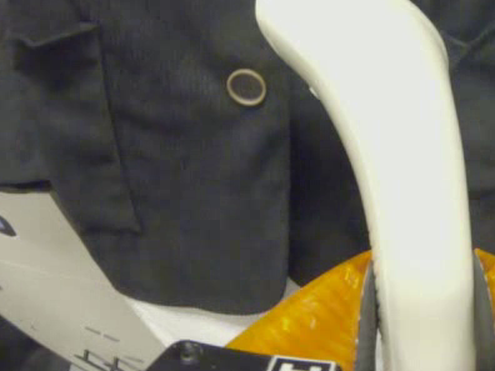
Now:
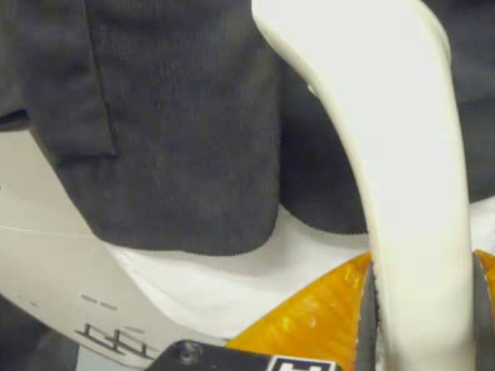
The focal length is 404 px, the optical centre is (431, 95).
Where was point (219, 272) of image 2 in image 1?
[230, 325]
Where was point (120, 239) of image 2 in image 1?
[137, 294]
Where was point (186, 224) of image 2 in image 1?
[204, 290]
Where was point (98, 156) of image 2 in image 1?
[121, 231]
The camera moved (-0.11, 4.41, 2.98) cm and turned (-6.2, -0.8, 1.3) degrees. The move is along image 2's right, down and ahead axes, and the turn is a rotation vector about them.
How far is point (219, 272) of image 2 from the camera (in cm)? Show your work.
Match in image 1: (230, 325)
Lens distortion: too large to triangulate
Depth ≈ 24.5 cm
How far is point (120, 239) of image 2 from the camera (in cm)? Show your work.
Match in image 1: (137, 294)
Lens distortion: too large to triangulate
Depth ≈ 19.4 cm
